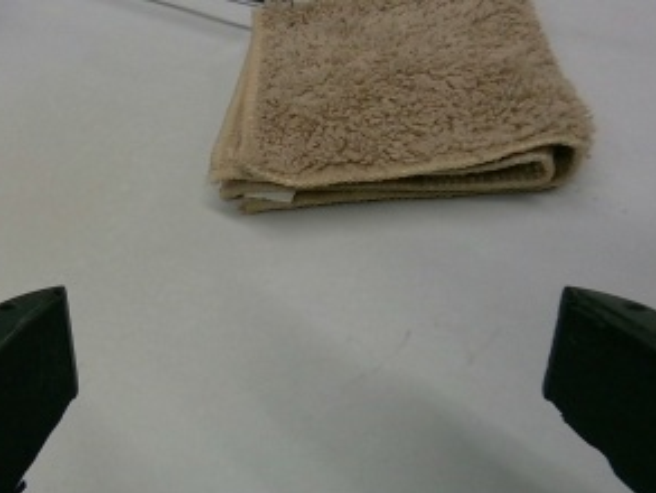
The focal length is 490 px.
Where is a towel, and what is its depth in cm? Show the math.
Position in the image: (408, 99)
Edge pixels: (228, 110), (570, 83)
Apparent size = √((570 − 228)² + (110 − 83)²) = 343 px
Real size ≈ 13.0 cm
Distance = focal length × real size ÷ apparent size = 490 × 13.0 ÷ 343 = 18.6 cm
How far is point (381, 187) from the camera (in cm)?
17.5
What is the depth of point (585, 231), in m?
0.154
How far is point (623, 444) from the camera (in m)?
0.073
